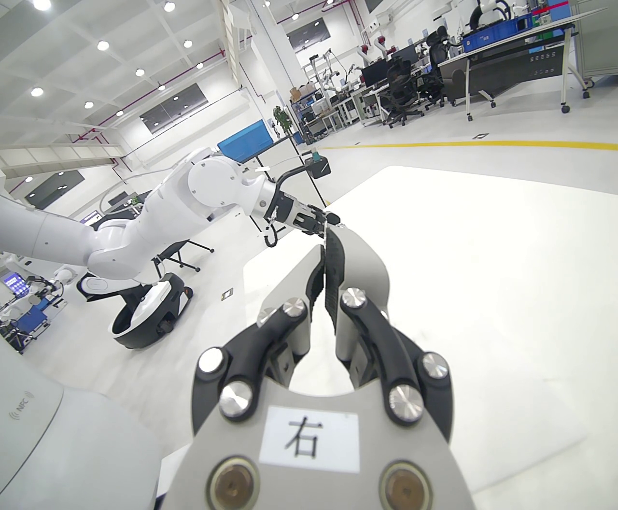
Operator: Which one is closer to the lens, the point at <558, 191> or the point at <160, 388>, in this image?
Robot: point at <558, 191>
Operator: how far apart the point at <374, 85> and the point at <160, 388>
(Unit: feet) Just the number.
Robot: 17.0
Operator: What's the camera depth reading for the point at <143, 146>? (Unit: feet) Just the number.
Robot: 18.8
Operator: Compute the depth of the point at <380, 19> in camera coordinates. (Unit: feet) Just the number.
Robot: 15.8
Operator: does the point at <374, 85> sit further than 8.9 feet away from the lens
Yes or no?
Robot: Yes
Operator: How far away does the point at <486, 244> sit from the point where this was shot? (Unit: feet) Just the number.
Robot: 1.1
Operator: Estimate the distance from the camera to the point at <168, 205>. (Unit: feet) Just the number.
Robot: 1.2
